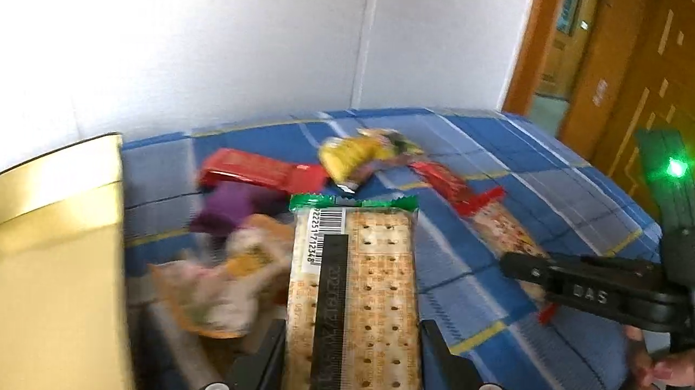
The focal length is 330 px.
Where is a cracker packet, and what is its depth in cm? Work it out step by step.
Pixel: (353, 362)
Edge pixels: (287, 328), (418, 331)
Size in the image = √((418 - 287)² + (331 - 328)²) = 131 px
Real size ≈ 4.3 cm
Depth = focal length × real size / size in the image = 330 × 4.3 / 131 = 10.8 cm
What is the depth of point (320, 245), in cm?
12.7
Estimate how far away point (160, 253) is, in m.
0.218
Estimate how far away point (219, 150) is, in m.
0.320
